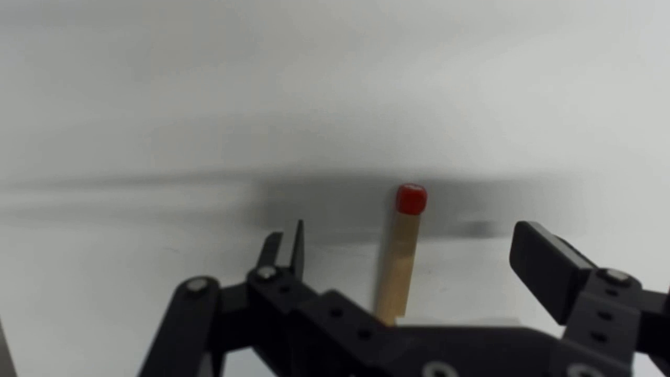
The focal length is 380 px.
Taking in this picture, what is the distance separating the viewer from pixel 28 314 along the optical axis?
20.2 cm

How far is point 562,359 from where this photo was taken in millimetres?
75

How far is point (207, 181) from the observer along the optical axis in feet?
0.589

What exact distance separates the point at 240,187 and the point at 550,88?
0.473 feet

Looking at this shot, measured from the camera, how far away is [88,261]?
7.58 inches

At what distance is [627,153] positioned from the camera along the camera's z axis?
0.172 meters

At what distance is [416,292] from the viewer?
0.194m

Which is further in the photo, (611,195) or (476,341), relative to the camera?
(611,195)

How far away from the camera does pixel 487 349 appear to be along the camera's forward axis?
0.089 metres

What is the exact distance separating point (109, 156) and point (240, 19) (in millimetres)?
87

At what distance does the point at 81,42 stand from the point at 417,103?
146 mm

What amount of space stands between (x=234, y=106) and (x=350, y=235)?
80 mm

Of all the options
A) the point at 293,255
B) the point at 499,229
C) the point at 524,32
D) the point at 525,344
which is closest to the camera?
the point at 525,344

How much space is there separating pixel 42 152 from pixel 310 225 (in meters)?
0.128

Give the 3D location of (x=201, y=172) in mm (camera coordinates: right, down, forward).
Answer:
(-62, -8, 178)

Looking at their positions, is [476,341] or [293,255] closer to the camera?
[476,341]

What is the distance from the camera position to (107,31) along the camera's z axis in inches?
6.40

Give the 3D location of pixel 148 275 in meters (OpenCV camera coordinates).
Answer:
(-0.094, 0.043, 0.194)

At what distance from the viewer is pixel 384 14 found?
158mm

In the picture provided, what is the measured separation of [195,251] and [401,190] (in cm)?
10.5

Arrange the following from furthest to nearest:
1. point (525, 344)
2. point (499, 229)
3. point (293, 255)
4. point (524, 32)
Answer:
point (499, 229) > point (524, 32) > point (293, 255) > point (525, 344)

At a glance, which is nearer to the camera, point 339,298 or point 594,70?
point 339,298

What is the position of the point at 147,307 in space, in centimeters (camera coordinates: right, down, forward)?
(-9.7, 6.1, 19.9)
